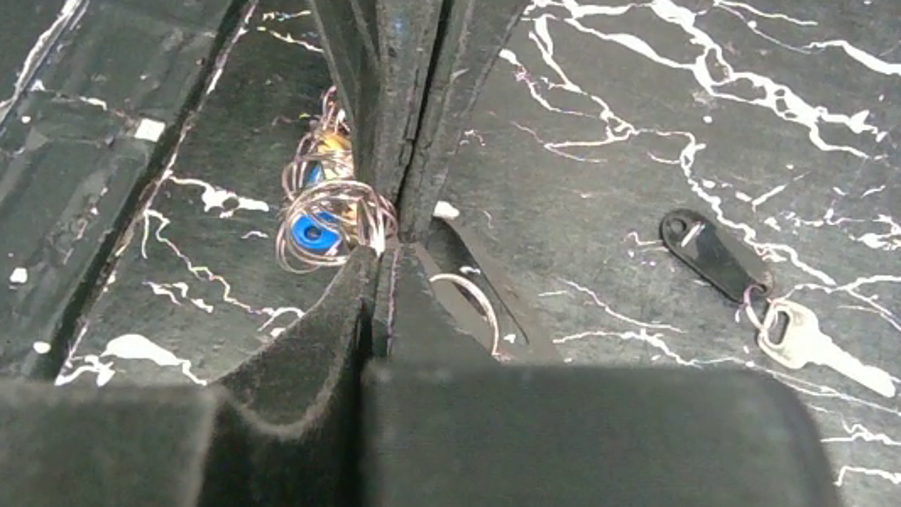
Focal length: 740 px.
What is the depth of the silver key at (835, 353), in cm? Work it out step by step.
True size ≈ 5.1 cm
Edge pixels: (763, 323), (892, 378)
Size in the image = sqrt((892 - 763)^2 + (378 - 323)^2) = 140 px
Depth = focal length * true size / size in the image = 740 * 5.1 / 140 = 27.0 cm
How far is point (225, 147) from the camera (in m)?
0.300
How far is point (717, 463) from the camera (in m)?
0.031
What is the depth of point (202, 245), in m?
0.281
